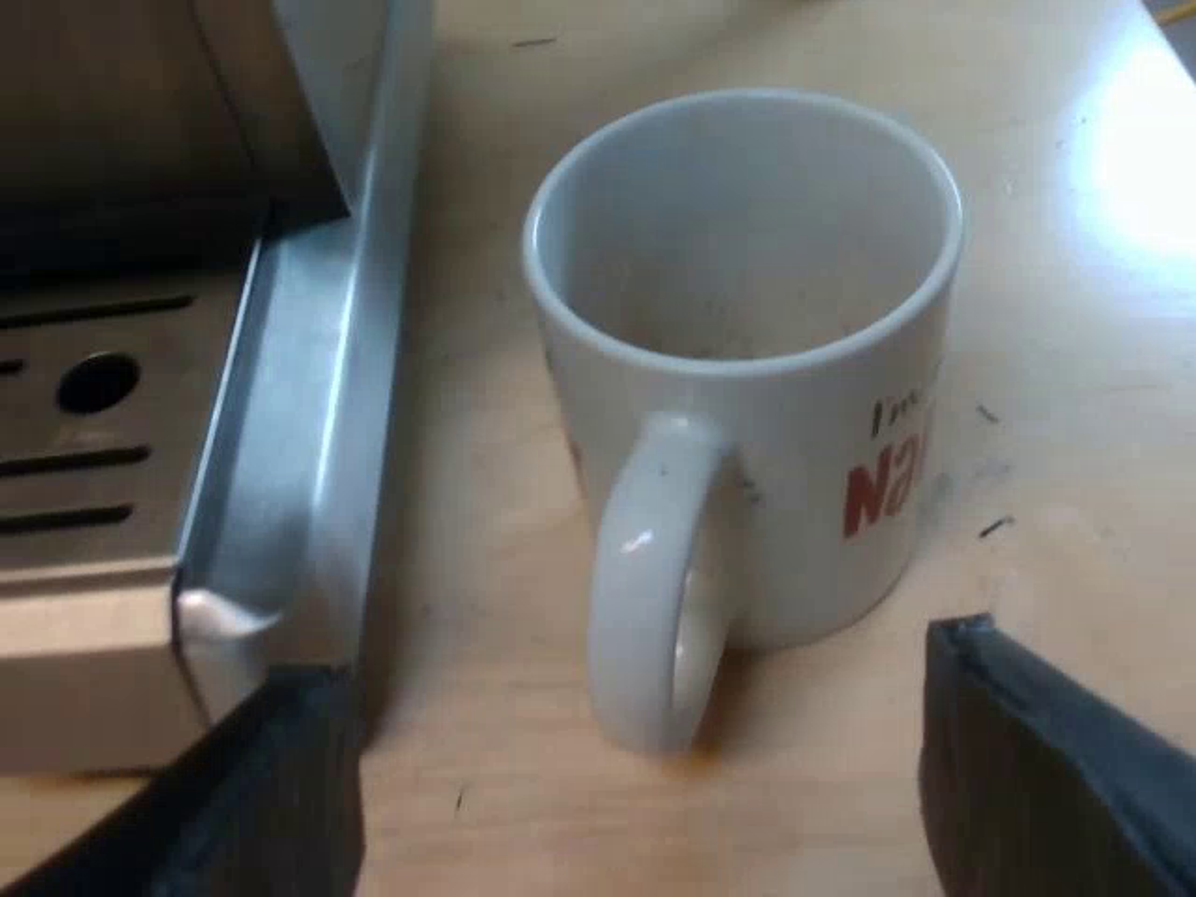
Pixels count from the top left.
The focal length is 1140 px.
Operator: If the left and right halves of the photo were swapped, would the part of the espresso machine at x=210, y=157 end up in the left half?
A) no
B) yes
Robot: A
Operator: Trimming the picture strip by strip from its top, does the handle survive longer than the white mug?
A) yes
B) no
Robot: A
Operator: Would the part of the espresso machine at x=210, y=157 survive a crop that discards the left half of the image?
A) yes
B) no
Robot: B
